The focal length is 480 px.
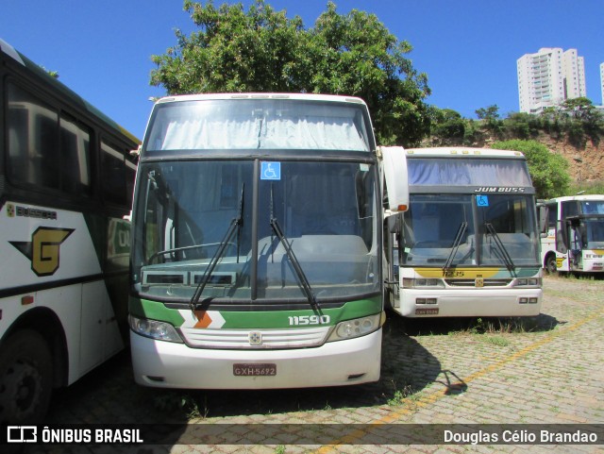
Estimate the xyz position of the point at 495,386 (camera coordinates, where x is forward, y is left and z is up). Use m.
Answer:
(5.39, -2.17, -1.79)

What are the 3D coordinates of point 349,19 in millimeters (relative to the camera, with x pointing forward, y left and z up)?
(14086, -1394, 6074)

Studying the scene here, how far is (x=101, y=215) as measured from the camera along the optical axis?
17.7 feet

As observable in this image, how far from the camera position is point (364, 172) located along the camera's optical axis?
475 centimetres

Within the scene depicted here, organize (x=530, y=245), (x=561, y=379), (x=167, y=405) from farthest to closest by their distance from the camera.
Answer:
1. (x=530, y=245)
2. (x=561, y=379)
3. (x=167, y=405)

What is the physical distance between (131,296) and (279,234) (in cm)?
151

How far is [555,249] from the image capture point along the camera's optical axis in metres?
19.7

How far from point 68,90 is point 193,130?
1.37 m

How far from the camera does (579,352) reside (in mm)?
6902

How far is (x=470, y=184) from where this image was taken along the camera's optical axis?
8.07m

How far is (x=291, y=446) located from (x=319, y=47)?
11.1 m

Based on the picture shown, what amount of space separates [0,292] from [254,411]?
246 centimetres

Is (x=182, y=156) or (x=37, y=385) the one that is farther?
(x=182, y=156)

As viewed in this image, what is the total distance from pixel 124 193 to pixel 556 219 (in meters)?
18.0

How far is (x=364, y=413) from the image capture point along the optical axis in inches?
180

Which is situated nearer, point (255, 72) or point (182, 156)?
point (182, 156)

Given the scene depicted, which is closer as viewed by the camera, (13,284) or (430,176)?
(13,284)

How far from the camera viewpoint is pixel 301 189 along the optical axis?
460 cm

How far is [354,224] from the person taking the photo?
184 inches

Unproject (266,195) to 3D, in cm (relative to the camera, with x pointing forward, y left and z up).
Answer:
(449, 33, 29)

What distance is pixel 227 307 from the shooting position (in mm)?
4180

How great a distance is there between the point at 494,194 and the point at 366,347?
480 centimetres

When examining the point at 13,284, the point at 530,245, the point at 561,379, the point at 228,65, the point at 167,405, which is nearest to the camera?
the point at 13,284
